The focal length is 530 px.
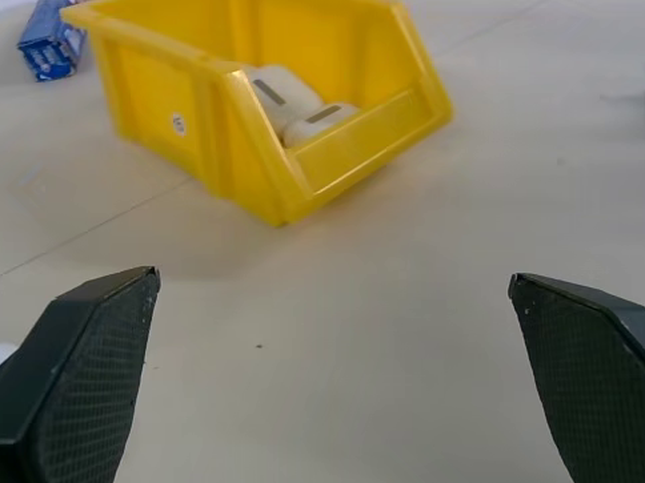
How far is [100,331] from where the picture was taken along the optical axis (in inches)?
2.77

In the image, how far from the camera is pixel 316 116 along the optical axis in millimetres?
317

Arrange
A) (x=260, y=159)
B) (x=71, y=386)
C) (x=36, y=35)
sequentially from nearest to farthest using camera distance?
(x=71, y=386) → (x=260, y=159) → (x=36, y=35)

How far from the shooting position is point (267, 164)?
0.239 m

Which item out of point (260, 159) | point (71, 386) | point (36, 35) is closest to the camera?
point (71, 386)

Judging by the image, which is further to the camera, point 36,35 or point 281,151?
point 36,35

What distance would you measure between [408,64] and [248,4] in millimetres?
139

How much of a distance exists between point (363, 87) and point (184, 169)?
12.2 centimetres

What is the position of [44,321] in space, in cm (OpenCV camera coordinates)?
(-3.8, 1.1, 6.8)

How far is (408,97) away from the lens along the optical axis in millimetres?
293

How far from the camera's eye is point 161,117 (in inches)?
11.60

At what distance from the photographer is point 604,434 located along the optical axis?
7.2cm

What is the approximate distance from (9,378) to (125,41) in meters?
0.256

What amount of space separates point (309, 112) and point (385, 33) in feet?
0.211

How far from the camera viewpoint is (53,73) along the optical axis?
42.5 cm

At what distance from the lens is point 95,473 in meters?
0.068

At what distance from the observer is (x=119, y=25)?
11.04 inches

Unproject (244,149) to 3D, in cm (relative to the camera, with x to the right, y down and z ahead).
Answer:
(-3.9, -4.5, 25.4)

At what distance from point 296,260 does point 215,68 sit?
9.7 centimetres

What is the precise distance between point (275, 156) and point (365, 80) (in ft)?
0.378

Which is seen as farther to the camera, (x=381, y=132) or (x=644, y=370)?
(x=381, y=132)

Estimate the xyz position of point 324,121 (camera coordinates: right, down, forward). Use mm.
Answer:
(1, -71, 312)

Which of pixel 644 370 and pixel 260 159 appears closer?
pixel 644 370
